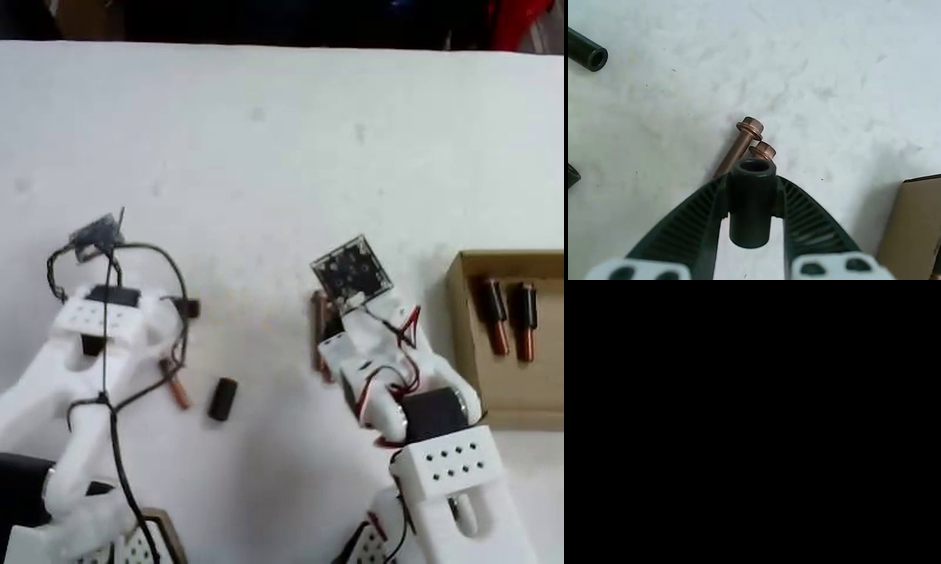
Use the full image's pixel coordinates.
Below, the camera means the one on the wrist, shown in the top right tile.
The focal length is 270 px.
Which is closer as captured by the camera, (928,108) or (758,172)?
(758,172)

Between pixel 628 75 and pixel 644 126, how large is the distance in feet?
0.133

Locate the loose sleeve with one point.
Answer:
(585, 52)

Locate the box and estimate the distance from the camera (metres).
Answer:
(917, 227), 0.176 metres

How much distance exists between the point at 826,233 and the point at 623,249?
137 millimetres

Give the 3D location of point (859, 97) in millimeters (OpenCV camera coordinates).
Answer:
(85, -34, 221)

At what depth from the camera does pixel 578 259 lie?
0.546ft

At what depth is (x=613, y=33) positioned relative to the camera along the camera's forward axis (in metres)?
0.206

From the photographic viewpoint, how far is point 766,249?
7.16 inches

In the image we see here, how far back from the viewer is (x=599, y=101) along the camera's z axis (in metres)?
0.192

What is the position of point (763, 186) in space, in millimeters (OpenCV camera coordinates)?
(4, 21, 122)

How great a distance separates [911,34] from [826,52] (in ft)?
0.287

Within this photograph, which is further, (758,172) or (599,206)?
(599,206)

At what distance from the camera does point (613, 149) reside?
0.185m

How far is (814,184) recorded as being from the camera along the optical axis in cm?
19.8

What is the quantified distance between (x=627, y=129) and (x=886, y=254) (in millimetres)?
197

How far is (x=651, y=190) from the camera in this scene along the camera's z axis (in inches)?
7.12

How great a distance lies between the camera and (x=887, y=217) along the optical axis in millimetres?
200

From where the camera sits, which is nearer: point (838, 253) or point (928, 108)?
point (838, 253)
